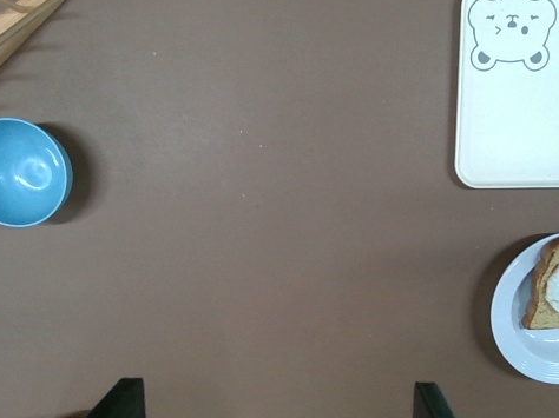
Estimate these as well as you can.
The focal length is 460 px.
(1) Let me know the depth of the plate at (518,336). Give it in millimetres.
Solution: 614 millimetres
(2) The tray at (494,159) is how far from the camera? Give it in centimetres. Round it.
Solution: 61 centimetres
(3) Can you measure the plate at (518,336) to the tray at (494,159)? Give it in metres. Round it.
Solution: 0.25 metres
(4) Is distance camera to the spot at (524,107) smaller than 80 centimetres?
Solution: yes
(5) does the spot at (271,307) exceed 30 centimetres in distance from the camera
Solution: yes
